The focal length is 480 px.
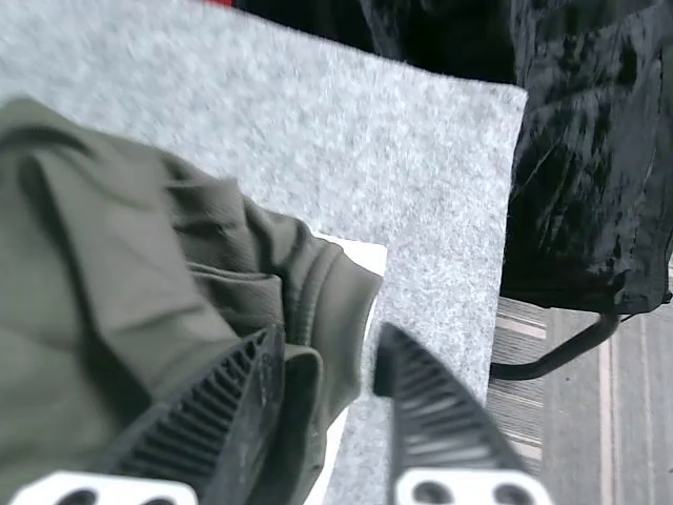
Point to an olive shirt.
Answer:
[104,274]

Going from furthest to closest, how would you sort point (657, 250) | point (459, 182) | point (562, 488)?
point (562, 488), point (657, 250), point (459, 182)

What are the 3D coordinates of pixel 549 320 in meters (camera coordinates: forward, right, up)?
(1.001, 0.458, -0.153)

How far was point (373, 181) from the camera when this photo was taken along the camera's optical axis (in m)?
0.247

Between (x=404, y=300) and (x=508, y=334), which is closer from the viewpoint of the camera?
(x=404, y=300)

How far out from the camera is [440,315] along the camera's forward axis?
0.737 ft

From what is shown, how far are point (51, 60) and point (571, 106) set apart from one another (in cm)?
39.0

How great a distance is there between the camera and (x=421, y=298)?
0.742ft

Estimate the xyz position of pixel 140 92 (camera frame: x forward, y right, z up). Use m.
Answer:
(0.248, -0.098, 0.080)

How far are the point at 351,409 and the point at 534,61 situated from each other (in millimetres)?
319

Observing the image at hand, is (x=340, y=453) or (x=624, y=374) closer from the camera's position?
(x=340, y=453)

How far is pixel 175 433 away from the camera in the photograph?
8.7cm

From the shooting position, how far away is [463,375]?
21.6cm

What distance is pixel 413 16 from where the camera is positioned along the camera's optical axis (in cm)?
38.0

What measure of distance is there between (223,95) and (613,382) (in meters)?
1.071

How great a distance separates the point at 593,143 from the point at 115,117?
0.395 m

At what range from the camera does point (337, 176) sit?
24.5cm

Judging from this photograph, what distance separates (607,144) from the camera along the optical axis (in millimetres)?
436
